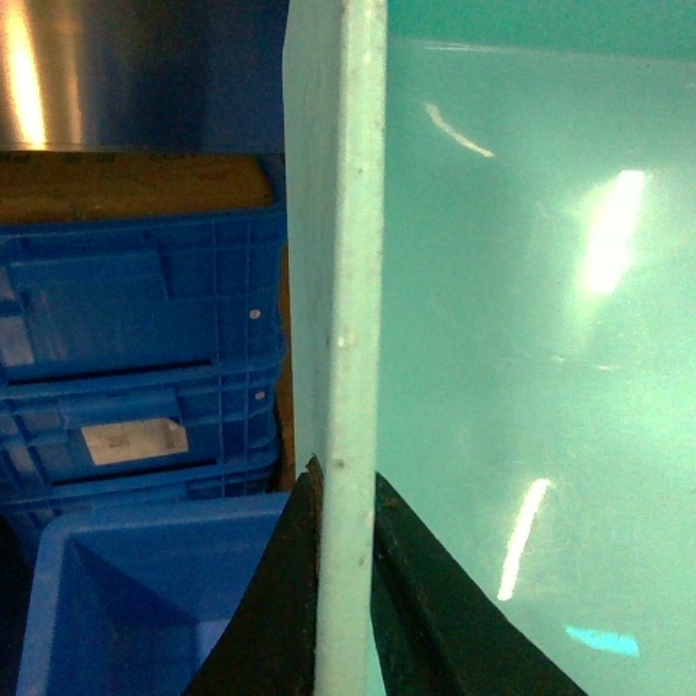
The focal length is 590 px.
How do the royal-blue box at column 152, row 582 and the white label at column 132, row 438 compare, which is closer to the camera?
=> the royal-blue box
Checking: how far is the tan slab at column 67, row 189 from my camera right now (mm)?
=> 444 millimeters
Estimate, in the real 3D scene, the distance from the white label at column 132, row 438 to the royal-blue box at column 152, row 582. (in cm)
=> 15 centimeters
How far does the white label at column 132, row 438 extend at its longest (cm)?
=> 9 centimeters
